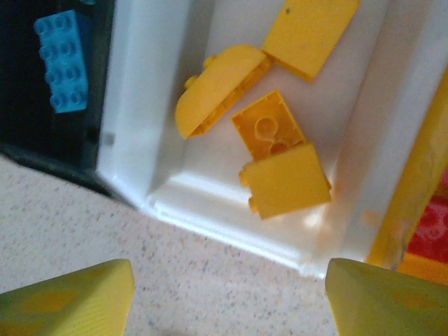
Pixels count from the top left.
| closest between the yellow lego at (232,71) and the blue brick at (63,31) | yellow lego |
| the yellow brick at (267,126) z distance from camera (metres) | 0.158 |
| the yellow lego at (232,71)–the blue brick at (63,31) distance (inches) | 4.8 |
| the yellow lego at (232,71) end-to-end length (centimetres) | 5.9 |
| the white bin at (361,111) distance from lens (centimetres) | 13.7 |
